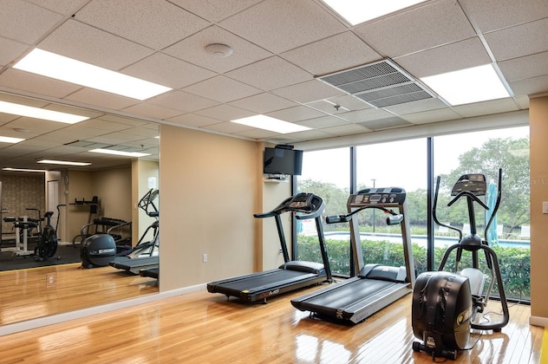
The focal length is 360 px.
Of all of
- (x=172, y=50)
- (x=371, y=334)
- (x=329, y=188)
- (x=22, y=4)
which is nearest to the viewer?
(x=22, y=4)

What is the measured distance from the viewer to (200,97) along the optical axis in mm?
4040

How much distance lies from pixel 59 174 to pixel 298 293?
3.67 metres

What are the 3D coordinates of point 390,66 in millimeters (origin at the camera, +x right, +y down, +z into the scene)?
(1021, -1013, 3130)

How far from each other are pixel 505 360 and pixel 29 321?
4.67 metres

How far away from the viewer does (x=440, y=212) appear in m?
5.41

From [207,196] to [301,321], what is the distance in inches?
103

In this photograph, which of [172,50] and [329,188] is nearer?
[172,50]

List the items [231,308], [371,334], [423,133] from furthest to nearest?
[423,133], [231,308], [371,334]

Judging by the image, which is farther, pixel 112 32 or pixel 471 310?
pixel 471 310

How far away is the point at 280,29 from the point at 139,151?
11.2 feet

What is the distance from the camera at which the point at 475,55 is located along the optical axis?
290 cm

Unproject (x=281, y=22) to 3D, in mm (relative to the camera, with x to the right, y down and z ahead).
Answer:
(49, -1059, 2380)

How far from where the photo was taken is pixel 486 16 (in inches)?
90.4

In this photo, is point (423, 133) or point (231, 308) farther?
point (423, 133)

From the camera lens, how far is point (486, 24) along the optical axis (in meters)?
2.40

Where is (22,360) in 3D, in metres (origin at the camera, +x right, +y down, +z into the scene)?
(-2.14, 1.53, 3.04)

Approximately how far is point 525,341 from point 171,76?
4200 mm

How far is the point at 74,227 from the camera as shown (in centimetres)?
488

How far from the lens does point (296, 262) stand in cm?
605

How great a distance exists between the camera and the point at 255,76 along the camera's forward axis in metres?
3.38

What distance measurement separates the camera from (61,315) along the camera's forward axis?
411 cm

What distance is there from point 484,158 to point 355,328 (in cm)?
313
